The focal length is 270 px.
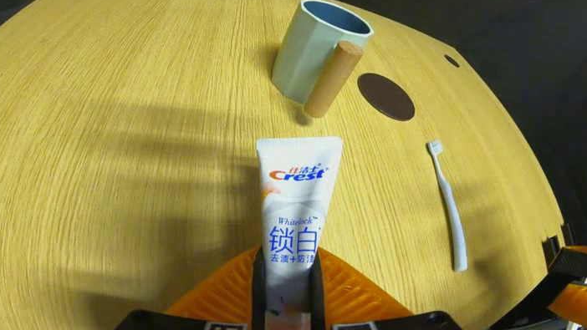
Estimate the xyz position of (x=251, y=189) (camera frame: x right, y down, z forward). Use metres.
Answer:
(-0.030, 0.020, 0.189)

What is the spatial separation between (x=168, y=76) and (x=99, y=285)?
8.27 inches

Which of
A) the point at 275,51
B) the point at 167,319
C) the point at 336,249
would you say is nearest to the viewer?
the point at 167,319

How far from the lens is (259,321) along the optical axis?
0.293 feet

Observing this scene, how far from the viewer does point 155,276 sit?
5.63 inches

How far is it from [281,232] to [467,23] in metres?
0.743

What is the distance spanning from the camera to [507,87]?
0.616 m

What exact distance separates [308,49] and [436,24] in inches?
22.61

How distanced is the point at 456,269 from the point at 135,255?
0.268 meters

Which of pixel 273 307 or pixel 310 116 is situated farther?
pixel 310 116

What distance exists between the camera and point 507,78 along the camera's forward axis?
0.590 m

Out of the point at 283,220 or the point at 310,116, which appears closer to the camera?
the point at 283,220

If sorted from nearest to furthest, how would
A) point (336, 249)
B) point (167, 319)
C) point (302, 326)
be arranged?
point (167, 319)
point (302, 326)
point (336, 249)

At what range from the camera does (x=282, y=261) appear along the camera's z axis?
5.15 inches

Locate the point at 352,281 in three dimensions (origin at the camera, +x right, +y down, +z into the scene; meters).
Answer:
(0.029, 0.066, 0.118)

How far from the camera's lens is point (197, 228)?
0.528ft

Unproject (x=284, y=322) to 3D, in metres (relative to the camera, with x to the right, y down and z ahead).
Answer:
(-0.004, 0.098, 0.123)

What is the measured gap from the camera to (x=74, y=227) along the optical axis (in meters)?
0.127

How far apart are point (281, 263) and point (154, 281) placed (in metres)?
0.088

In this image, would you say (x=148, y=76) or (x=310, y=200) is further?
(x=148, y=76)

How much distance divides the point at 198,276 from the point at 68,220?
0.322 ft

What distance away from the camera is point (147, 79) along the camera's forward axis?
0.209m

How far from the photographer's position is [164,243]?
148 millimetres
